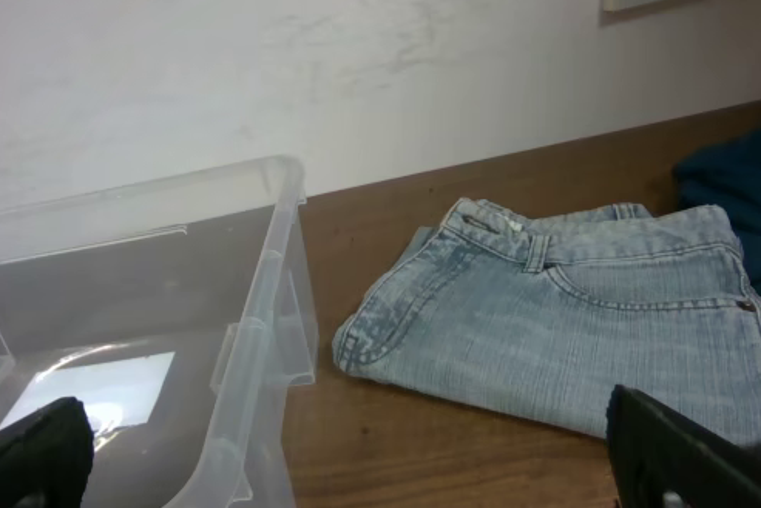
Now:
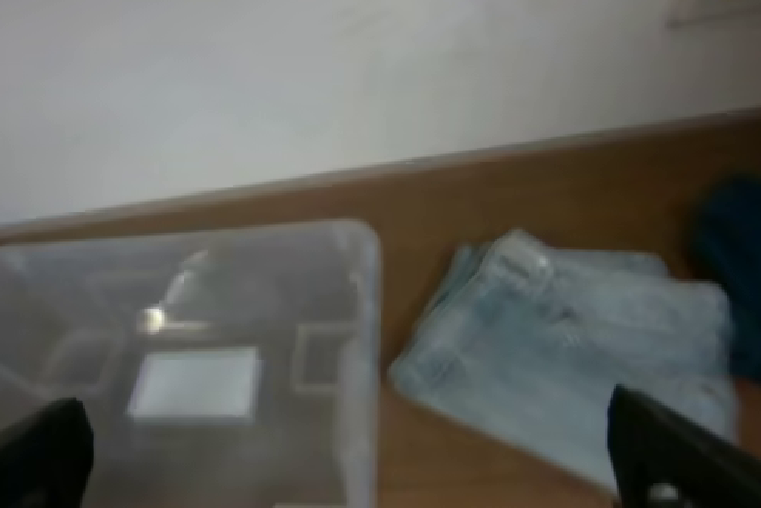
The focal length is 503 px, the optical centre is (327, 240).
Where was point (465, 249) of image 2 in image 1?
[424, 229]
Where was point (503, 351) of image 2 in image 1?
[475, 301]
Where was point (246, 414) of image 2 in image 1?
[146, 424]
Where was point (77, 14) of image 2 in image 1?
[12, 23]
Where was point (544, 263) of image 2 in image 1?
[516, 225]
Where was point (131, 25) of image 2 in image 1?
[67, 34]
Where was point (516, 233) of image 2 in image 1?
[478, 198]
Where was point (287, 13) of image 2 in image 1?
[226, 17]
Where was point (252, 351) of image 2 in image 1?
[167, 357]
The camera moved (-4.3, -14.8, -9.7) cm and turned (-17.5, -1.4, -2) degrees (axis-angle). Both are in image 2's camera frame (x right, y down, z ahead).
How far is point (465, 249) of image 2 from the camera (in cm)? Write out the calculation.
In image 1: (424, 229)
Lens distortion: small
With the camera's turn undone = (424, 229) rotated by (17.5, 1.4, 2) degrees = (446, 73)
Shift in y = 73 - 249 = -176 px
Pixels from centre = 73 - 240 = -167 px
Depth = (focal length * move down - pixels from centre * move ahead) / shift = (503 * (-14.8) - (-167) * (-9.7)) / (-176) = (-7444.4 - 1619.9) / (-176) = -9064.3 / (-176) = 51.5 cm
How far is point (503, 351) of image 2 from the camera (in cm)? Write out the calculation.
In image 1: (475, 301)
Lens distortion: small
With the camera's turn undone = (475, 301) rotated by (17.5, 1.4, 2) degrees = (490, 151)
Shift in y = 151 - 351 = -200 px
Pixels from centre = 151 - 240 = -89 px
Depth = (focal length * move down - pixels from centre * move ahead) / shift = (503 * (-14.8) - (-89) * (-9.7)) / (-200) = (-7444.4 - 863.3) / (-200) = -8307.7 / (-200) = 41.5 cm
